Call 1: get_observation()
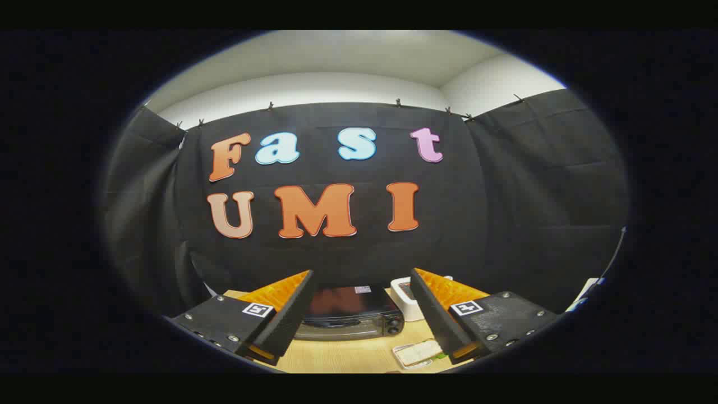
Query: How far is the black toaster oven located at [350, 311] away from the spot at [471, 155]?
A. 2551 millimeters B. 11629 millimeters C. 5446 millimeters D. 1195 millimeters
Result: D.
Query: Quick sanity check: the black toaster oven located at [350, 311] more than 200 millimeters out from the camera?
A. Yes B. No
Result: A.
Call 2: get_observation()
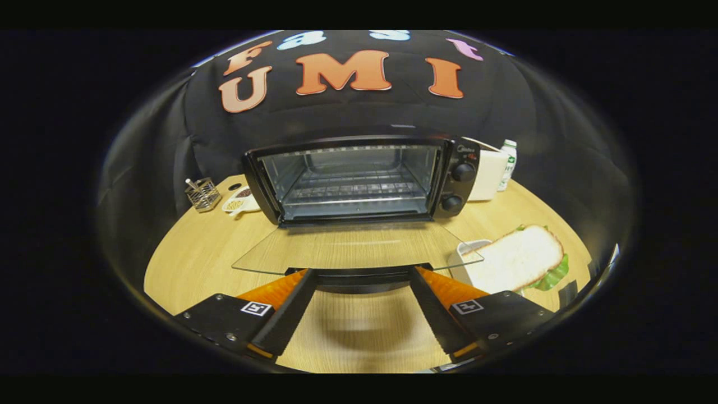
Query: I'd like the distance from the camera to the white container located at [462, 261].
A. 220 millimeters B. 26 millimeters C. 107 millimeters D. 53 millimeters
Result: A.
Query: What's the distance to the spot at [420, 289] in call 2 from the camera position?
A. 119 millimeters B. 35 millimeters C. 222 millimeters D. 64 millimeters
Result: A.
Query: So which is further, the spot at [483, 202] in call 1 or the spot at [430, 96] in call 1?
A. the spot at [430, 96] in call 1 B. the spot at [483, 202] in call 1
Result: A.
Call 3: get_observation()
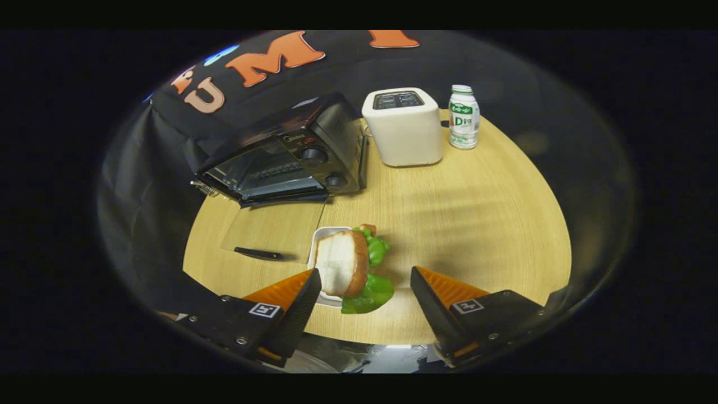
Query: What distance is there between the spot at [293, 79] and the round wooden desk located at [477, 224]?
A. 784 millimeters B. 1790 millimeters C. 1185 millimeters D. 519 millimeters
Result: A.
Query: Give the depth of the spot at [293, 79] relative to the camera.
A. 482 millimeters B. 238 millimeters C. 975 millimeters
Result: A.
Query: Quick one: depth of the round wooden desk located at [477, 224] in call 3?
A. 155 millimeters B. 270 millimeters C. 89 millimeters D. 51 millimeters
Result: B.
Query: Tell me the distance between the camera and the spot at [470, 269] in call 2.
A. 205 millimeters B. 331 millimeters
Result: A.
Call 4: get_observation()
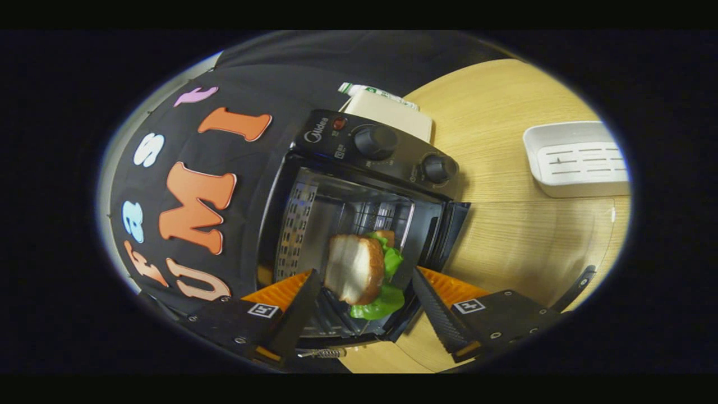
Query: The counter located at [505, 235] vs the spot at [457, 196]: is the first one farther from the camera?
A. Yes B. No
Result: B.
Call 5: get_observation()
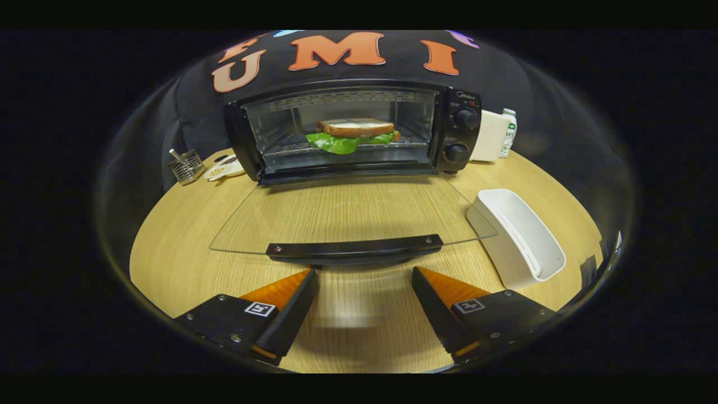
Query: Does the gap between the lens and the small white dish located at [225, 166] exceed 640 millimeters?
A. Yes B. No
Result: B.
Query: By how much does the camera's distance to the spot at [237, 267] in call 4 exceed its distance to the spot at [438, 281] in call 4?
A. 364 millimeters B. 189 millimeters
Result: A.
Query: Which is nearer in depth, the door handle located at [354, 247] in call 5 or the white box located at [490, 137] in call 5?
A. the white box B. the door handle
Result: B.
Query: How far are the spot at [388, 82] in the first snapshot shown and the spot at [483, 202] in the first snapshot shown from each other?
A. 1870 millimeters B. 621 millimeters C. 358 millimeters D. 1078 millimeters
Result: A.
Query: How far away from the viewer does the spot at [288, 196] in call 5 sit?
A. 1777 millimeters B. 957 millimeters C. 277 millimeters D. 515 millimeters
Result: C.
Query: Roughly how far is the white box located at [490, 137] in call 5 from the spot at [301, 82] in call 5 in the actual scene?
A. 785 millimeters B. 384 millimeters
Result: B.
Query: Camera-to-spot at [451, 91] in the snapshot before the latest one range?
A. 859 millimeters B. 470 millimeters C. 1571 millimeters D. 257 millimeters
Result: D.
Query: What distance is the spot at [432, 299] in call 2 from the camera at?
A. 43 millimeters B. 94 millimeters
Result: B.
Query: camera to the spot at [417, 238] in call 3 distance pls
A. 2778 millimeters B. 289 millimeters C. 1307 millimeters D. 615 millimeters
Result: B.
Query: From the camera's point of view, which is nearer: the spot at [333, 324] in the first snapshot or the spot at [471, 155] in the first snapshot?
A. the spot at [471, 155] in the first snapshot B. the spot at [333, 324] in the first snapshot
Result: B.
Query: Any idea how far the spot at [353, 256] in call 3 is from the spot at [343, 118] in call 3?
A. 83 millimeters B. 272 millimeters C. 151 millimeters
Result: B.
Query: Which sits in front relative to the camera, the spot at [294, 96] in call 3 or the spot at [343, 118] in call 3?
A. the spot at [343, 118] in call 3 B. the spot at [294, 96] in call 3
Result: A.
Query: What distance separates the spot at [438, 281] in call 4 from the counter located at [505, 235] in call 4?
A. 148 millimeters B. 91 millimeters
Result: B.
